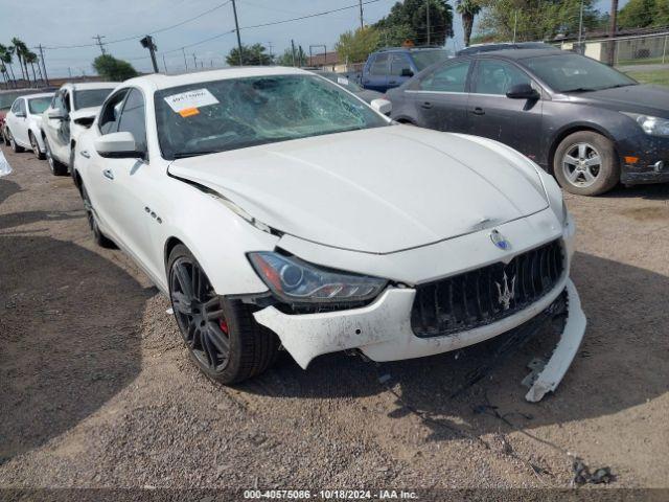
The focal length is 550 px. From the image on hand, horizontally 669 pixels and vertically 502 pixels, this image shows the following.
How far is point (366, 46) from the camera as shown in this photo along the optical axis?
66.8 m

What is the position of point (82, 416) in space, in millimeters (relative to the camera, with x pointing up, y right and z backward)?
(-832, -1268, -2750)

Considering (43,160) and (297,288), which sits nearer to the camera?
(297,288)

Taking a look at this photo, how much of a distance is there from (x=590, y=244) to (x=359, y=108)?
7.41 feet

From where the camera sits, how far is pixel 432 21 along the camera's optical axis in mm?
65312

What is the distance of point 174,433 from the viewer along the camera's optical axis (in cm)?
257

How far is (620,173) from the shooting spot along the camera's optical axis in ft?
18.6

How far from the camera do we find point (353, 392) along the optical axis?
2.78 meters

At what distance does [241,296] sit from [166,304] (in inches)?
68.9

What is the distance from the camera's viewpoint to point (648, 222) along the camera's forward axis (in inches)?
198

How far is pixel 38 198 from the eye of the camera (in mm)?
8242

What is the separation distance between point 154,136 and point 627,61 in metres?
42.0

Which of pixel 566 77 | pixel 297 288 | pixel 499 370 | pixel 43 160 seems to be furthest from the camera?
pixel 43 160

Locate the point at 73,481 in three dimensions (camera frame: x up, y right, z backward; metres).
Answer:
(-0.97, -1.10, -2.31)

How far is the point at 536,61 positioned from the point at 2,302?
6209 millimetres

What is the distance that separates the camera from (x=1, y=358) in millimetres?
3396

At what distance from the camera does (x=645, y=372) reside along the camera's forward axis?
9.04 ft

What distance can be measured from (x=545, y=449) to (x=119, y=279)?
3536mm

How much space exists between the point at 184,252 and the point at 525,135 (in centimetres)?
485

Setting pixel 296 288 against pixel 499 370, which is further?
pixel 499 370

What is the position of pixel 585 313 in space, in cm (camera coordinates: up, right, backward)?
(-38, 156, -339)

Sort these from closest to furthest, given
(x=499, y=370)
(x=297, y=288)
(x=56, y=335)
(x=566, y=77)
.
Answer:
(x=297, y=288), (x=499, y=370), (x=56, y=335), (x=566, y=77)

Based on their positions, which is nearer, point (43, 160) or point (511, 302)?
point (511, 302)
